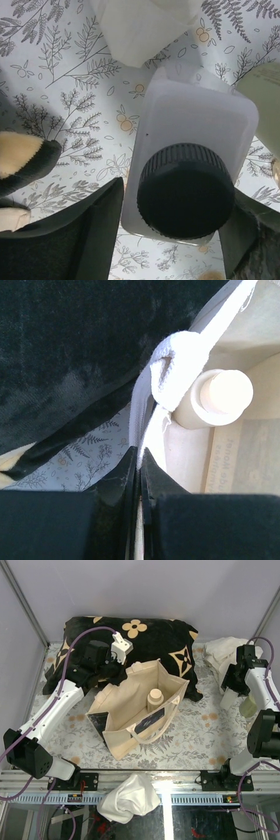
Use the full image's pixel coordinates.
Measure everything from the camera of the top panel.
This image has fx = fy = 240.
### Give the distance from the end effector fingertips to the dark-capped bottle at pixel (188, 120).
6.5 centimetres.

